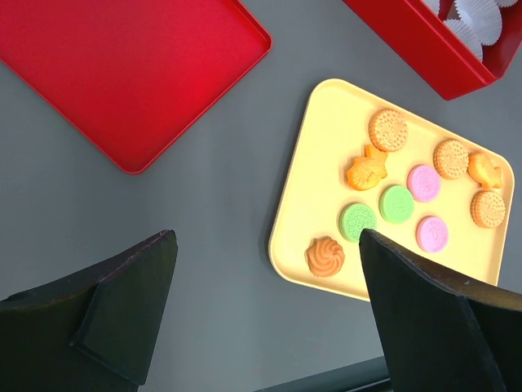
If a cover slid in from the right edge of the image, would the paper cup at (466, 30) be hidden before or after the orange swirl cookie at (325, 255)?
before
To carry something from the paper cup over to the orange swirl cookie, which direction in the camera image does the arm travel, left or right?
left
